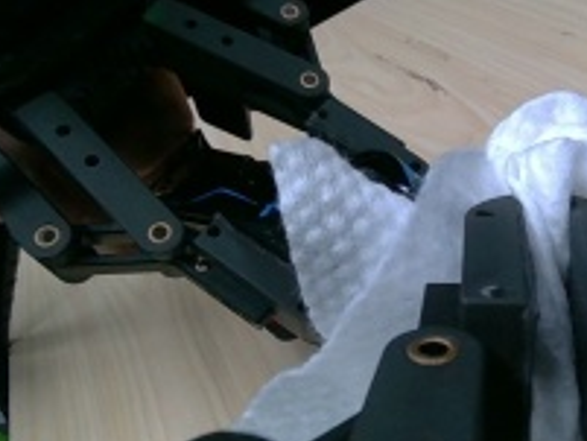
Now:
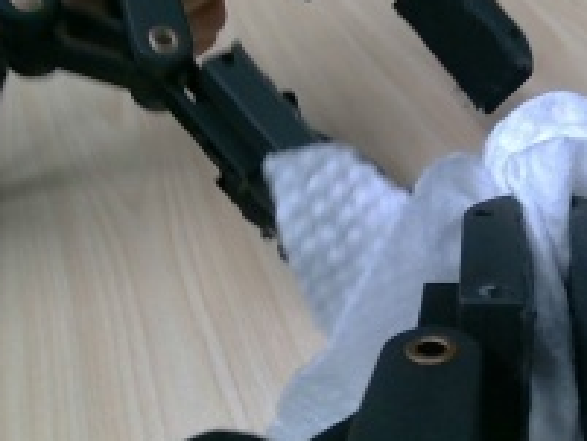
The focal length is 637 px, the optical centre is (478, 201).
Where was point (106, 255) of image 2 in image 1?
[120, 341]
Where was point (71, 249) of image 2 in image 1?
[91, 341]
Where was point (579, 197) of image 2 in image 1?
moved
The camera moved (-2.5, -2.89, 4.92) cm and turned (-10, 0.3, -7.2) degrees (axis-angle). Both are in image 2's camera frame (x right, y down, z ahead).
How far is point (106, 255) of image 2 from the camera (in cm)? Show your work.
Match in image 1: (120, 341)
Lens distortion: small
Without the rotation = (120, 341) rotated by (10, -0.3, 7.2) degrees = (114, 183)
Shift in y = 183 − 255 = -72 px
Pixels from centre = 183 − 201 = -18 px
Depth = (focal length × move down − pixels from centre × move ahead) / shift = (637 × (-2.89) − (-18) × 4.92) / (-72) = (-1840.93 − (-88.56)) / (-72) = -1752.37 / (-72) = 24.3 cm
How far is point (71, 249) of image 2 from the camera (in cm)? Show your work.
Match in image 1: (91, 341)
Lens distortion: small
Without the rotation = (91, 341) rotated by (10, -0.3, 7.2) degrees = (85, 179)
Shift in y = 179 − 249 = -70 px
Pixels from centre = 179 − 201 = -22 px
Depth = (focal length × move down − pixels from centre × move ahead) / shift = (637 × (-2.89) − (-22) × 4.92) / (-70) = (-1840.93 − (-108.24)) / (-70) = -1732.69 / (-70) = 24.8 cm
